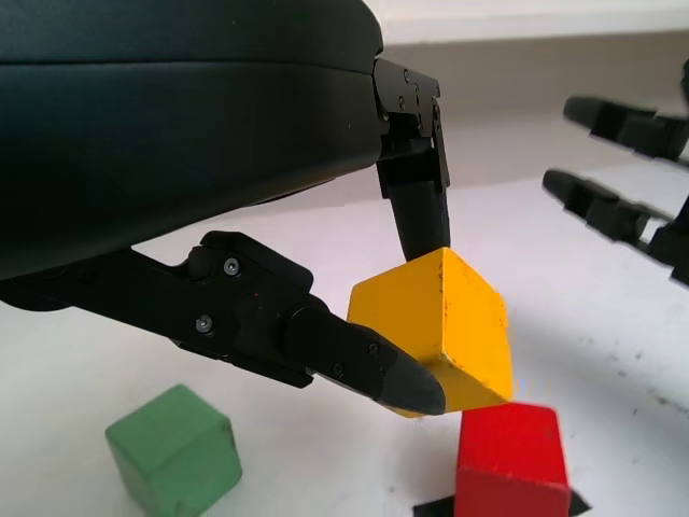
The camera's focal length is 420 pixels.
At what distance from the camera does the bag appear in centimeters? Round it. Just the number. Not in this picture
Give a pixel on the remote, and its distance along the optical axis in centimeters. Remote not found
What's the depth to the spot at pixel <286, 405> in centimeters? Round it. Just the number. 27
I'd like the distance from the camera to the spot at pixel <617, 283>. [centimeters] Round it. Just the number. 37
